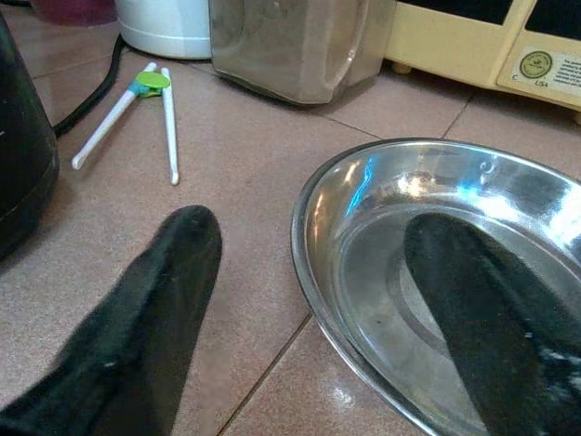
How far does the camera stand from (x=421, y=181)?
20.0cm

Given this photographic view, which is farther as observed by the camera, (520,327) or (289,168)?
(289,168)

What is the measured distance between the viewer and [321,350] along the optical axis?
0.462ft

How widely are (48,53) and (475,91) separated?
36.3 centimetres

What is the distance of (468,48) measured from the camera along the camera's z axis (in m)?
0.271

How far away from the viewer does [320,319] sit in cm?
11.3

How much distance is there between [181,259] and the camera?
0.077 m

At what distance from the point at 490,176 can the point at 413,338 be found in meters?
0.107

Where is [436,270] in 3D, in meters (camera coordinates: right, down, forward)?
(0.036, 0.013, 0.090)

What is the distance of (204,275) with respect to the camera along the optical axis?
0.087m

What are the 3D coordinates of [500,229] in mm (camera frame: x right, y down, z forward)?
(109, 6, 191)

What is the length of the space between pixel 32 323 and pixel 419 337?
14.8 centimetres

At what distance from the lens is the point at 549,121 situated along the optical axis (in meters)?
0.291

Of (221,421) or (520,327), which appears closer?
(520,327)

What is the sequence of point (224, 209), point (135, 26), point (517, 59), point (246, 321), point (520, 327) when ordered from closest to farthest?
point (520, 327) < point (246, 321) < point (224, 209) < point (517, 59) < point (135, 26)

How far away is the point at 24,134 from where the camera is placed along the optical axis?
0.146 m

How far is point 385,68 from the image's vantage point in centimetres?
33.7

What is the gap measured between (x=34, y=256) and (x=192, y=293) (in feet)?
0.406

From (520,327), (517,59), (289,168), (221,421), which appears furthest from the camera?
(517,59)

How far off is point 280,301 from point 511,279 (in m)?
0.100

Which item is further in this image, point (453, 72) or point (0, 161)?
point (453, 72)

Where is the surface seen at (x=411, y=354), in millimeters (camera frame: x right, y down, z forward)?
(45, 51, 138)

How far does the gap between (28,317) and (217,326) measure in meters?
0.072
